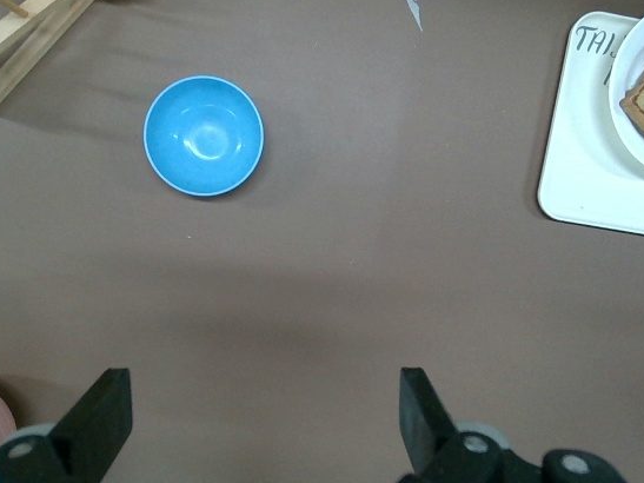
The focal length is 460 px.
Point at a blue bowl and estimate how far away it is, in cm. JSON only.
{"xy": [204, 126], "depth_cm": 55.3}
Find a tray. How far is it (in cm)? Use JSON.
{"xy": [596, 185], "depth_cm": 58.9}
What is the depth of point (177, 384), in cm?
58.5
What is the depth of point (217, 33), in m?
0.560
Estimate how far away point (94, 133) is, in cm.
56.1
